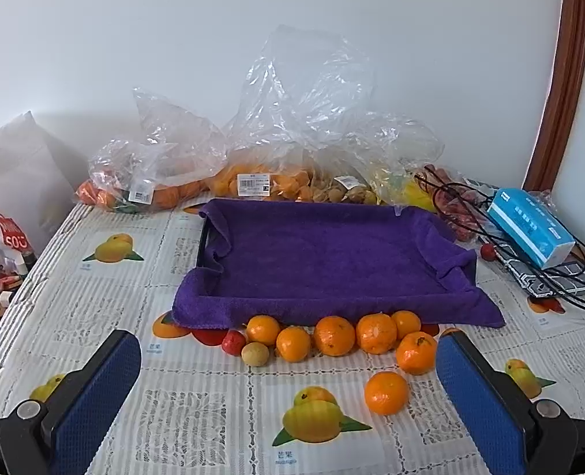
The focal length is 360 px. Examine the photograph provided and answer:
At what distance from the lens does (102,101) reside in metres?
0.575

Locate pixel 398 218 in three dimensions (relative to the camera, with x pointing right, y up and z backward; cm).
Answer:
(16.6, 3.0, -53.8)

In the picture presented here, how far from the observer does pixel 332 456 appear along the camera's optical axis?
0.252m

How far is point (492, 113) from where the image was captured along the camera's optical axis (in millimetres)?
642

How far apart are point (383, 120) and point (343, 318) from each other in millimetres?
246

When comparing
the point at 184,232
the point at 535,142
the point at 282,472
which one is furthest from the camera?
the point at 535,142

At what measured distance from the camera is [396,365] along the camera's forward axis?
34.1 cm

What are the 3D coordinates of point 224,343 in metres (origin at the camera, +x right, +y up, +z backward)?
(-0.066, -0.103, -0.330)

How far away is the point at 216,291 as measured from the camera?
399 mm

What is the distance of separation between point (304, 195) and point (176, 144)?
225mm

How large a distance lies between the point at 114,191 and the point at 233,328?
0.299 m

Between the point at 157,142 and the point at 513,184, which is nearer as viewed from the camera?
the point at 157,142

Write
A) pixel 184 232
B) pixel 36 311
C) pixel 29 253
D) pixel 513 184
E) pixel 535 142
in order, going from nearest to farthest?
pixel 36 311
pixel 184 232
pixel 29 253
pixel 535 142
pixel 513 184

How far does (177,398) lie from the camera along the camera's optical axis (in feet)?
0.944

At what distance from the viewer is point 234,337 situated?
332mm

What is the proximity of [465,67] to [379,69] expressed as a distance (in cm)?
18.7

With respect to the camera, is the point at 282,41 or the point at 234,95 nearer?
the point at 282,41

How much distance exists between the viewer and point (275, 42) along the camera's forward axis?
419mm

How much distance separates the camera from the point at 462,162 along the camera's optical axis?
70.5 cm

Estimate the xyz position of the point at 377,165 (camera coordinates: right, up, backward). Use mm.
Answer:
(122, 104, -497)

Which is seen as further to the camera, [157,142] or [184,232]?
[184,232]

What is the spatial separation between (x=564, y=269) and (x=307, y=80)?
0.537 metres

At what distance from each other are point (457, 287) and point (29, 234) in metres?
0.706
